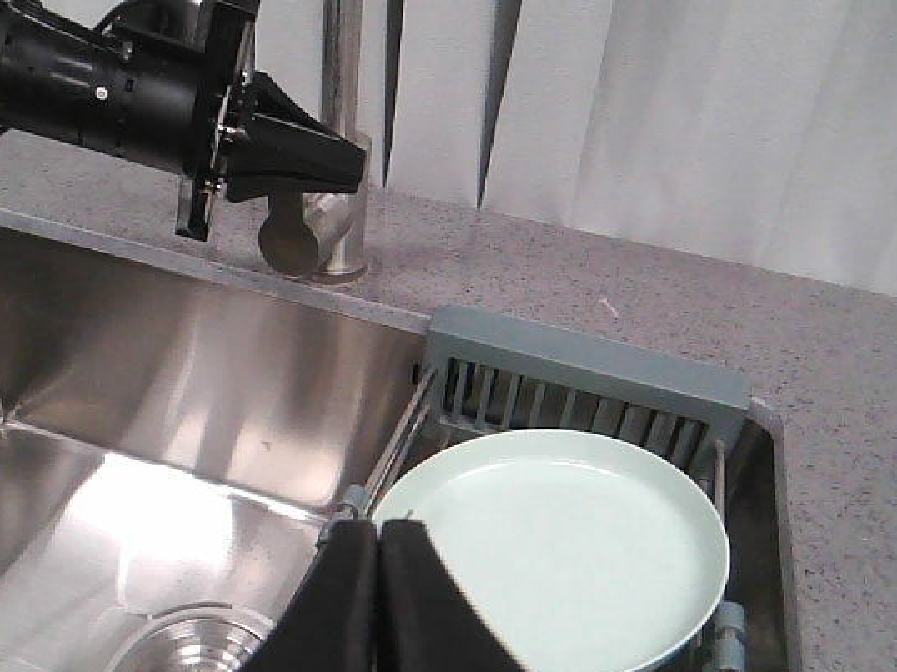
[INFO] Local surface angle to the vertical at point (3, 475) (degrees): 86
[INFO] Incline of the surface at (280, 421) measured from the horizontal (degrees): 88
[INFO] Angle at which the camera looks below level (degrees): 33
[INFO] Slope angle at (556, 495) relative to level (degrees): 14
